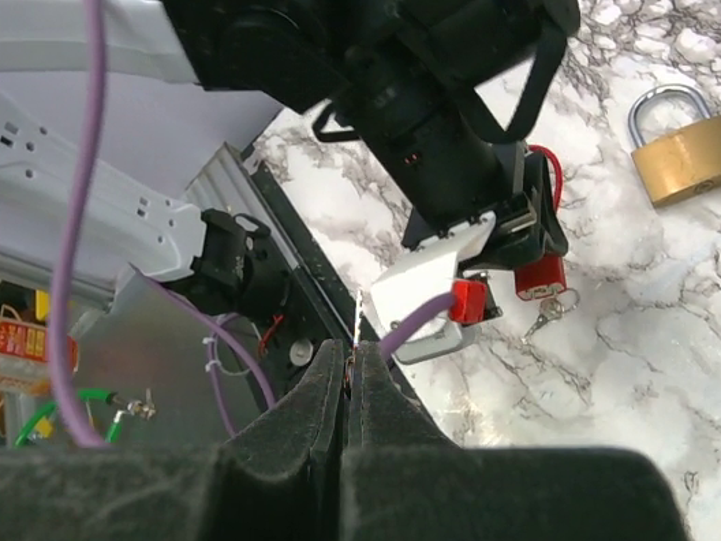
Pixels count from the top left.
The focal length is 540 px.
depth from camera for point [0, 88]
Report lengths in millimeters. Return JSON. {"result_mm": 614}
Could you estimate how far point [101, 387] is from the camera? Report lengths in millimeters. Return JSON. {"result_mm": 753}
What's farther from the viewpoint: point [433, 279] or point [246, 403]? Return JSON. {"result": "point [246, 403]"}
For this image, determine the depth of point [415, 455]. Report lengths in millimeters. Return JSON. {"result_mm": 34}
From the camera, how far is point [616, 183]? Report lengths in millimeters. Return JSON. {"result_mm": 429}
